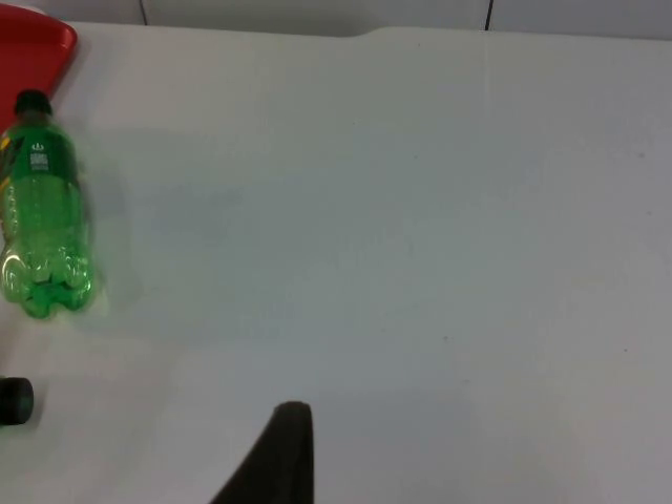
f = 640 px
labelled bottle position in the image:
<41, 214>
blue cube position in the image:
Blue cube not visible.
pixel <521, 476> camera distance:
40cm.
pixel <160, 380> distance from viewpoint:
44cm.
